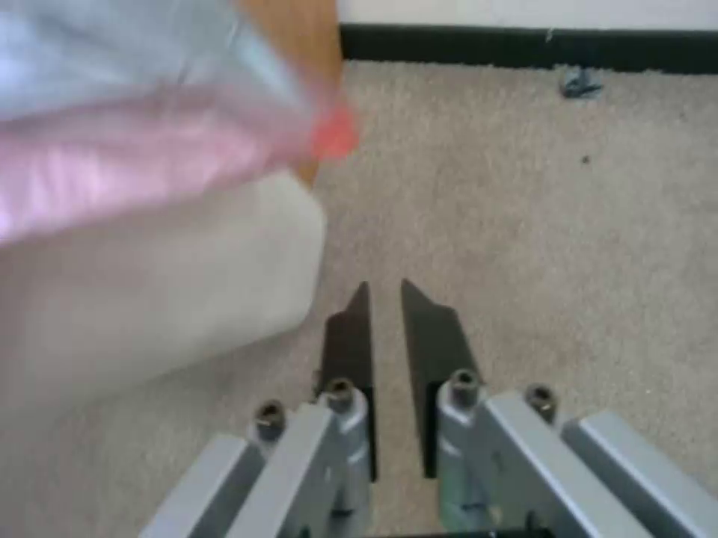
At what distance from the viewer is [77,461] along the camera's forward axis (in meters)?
0.440

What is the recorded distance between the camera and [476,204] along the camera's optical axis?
0.539 metres

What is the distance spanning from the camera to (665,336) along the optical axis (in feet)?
1.443

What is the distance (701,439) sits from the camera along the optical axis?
393mm

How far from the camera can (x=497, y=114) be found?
23.99 inches

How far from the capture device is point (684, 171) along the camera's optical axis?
1.746 feet

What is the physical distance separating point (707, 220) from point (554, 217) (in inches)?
7.91

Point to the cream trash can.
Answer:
(149, 299)

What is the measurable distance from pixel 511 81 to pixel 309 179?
0.388 meters

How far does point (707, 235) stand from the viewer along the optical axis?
488 mm

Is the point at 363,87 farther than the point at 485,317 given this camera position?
Yes

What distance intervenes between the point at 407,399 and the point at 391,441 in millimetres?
42

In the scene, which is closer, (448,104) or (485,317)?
(485,317)

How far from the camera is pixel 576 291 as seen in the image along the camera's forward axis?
18.69 inches

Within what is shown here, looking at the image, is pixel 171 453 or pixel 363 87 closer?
pixel 171 453

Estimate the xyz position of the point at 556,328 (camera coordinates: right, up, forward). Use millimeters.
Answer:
(250, -55, 457)

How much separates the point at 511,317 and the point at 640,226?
0.726 feet

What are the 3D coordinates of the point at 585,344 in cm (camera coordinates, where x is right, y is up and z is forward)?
(28.1, -6.8, 44.6)
